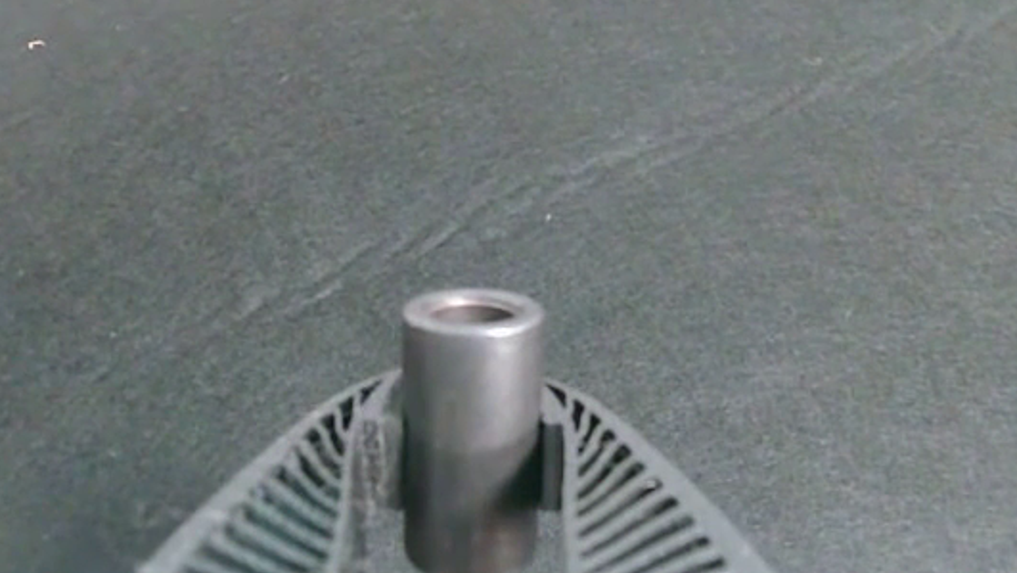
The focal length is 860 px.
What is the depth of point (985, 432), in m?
0.246
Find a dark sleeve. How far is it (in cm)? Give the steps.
Position in the image: (474, 353)
Opposite edges: (403, 434), (541, 434)
Size in pixels = 541 - 403 = 138 px
Actual size ≈ 1.9 cm
Depth = focal length * actual size / size in pixels = 860 * 1.9 / 138 = 11.8 cm
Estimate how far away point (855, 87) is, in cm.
32.5
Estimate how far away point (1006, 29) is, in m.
0.353
